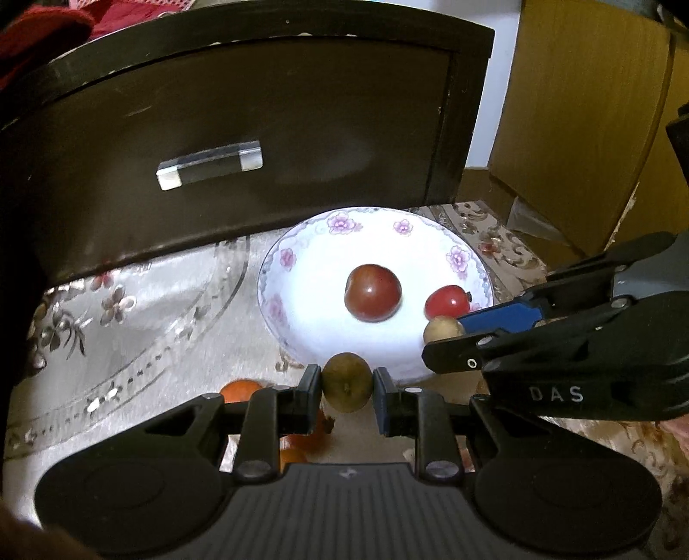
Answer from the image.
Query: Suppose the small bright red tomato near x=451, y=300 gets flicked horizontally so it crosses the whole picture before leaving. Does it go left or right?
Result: Left.
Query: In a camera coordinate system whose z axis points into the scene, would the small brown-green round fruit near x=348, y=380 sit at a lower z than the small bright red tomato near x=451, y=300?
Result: Yes.
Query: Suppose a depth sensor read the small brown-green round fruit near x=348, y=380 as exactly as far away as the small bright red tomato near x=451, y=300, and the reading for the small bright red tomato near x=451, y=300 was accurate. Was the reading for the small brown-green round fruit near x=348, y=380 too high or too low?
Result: Too high.
